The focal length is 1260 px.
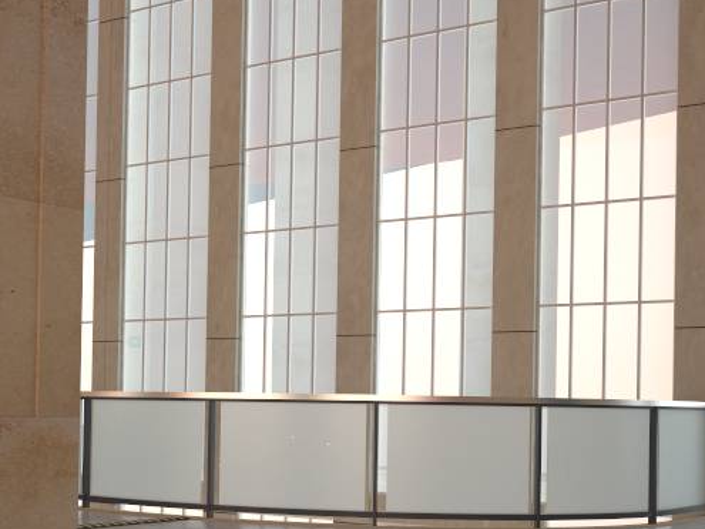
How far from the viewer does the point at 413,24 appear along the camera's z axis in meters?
23.7

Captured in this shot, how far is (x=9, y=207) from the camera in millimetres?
11948

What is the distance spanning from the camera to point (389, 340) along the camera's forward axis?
23.3 m

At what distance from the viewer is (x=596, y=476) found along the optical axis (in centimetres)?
1703

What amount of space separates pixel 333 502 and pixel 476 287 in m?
6.73

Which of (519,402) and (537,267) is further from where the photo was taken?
(537,267)

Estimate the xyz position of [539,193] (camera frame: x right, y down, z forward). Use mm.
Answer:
(3180, -1195, 21799)

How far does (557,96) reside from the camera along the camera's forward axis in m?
21.8

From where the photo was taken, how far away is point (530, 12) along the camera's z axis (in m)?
22.1

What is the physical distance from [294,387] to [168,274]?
4.12 meters

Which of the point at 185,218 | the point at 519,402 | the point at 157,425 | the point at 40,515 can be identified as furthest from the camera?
the point at 185,218

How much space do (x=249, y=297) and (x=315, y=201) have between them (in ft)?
7.89

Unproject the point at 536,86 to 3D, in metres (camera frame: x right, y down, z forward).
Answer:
(3.12, -3.00, 21.92)

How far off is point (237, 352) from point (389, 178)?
4741 mm

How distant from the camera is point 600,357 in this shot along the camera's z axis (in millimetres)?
20844

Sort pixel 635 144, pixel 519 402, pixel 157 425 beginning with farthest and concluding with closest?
pixel 635 144 → pixel 157 425 → pixel 519 402

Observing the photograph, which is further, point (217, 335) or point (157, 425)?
point (217, 335)

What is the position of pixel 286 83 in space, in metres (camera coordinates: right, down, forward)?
(-1.30, -3.53, 25.27)

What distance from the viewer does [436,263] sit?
22856 mm

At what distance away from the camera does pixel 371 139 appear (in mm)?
23777

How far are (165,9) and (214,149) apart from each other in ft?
11.6

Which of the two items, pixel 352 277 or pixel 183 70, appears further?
pixel 183 70

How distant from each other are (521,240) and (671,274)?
2.69 m
